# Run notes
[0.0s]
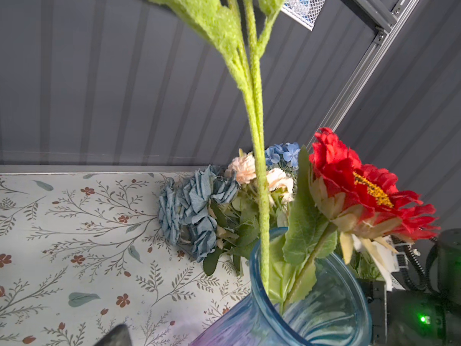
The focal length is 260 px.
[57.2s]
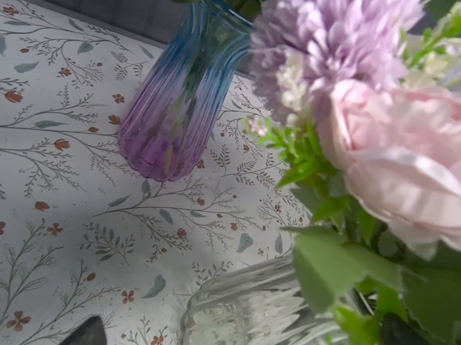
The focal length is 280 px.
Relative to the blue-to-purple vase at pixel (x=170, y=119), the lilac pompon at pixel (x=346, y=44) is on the right in the image.
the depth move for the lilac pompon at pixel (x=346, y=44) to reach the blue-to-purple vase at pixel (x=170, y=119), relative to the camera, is farther
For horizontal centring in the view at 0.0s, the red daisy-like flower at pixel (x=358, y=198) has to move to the left.
